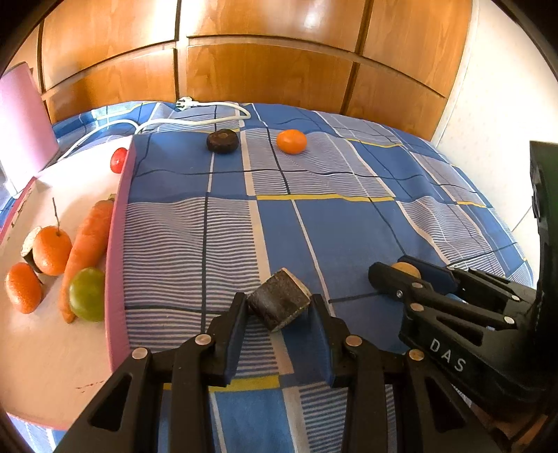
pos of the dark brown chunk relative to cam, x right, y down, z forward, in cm 0.2, 2.8, 10.3
